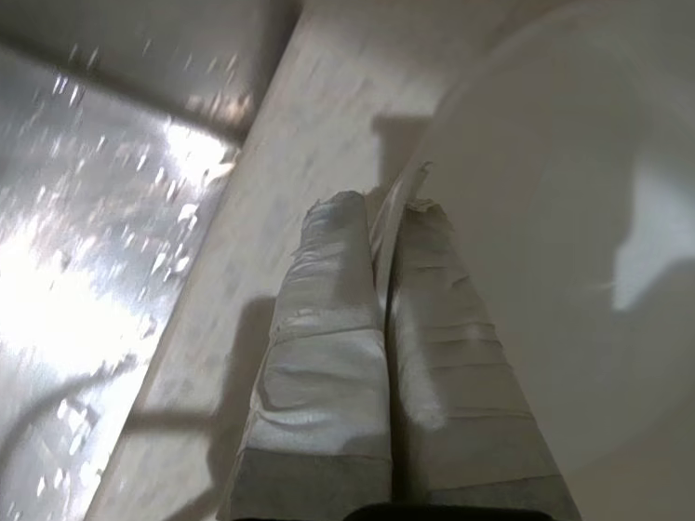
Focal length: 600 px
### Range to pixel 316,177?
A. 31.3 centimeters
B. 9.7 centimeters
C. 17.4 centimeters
C

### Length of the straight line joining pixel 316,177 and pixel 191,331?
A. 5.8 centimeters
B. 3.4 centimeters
A

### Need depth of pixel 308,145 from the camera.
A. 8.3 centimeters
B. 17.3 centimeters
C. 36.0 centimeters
B

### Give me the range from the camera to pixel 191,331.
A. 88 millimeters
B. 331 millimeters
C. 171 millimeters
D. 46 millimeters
C

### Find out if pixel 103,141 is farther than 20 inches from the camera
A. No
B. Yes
A

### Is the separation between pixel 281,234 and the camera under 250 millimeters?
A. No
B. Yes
B

